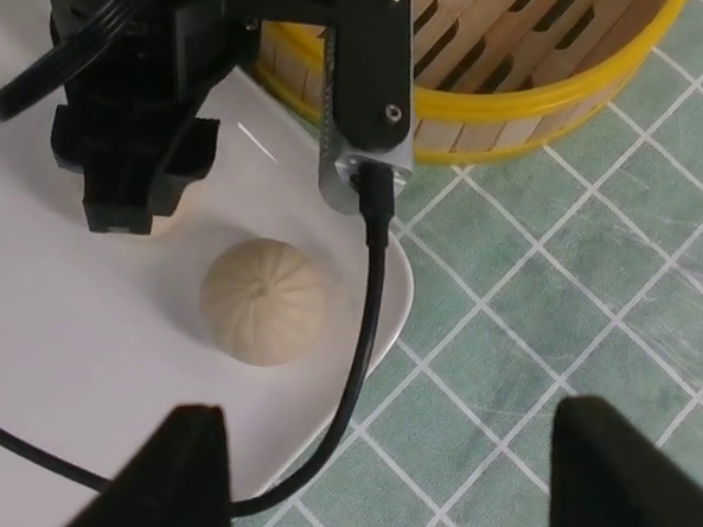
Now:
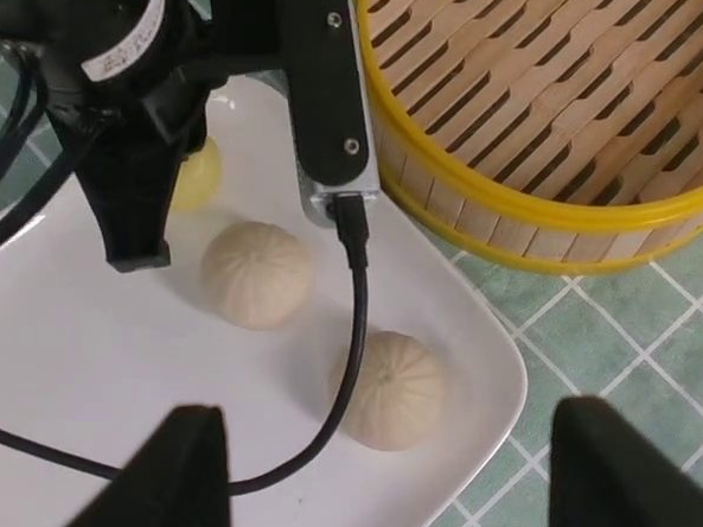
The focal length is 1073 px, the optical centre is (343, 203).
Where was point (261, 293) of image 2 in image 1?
hidden
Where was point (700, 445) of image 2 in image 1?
[593, 337]
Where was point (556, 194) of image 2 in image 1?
[442, 79]
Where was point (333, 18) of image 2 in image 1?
moved
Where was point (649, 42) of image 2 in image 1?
out of view
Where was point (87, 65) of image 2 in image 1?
moved
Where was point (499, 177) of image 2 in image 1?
hidden
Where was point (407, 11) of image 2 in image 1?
out of view
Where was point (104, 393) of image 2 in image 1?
out of view
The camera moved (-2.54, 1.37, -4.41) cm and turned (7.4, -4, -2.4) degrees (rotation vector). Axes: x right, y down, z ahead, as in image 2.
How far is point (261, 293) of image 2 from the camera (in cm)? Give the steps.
Match in image 1: hidden, so can't triangulate
Depth ≈ 49.5 cm
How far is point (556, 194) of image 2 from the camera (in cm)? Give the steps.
Match in image 1: (442, 79)
Lens distortion: small
With the camera's turn undone = (442, 79) rotated by (-7.4, 4, 2.4) degrees = (520, 223)
Disparity in x = 520 - 556 = -36 px
Pixels from centre = 520 - 343 = 177 px
Depth = (focal length * move right - pixels from centre * move ahead) / disparity = (1073 * (-2.54) - 177 * (-4.41)) / (-36) = (-2725.42 - (-780.57)) / (-36) = -1944.85 / (-36) = 54.0 cm
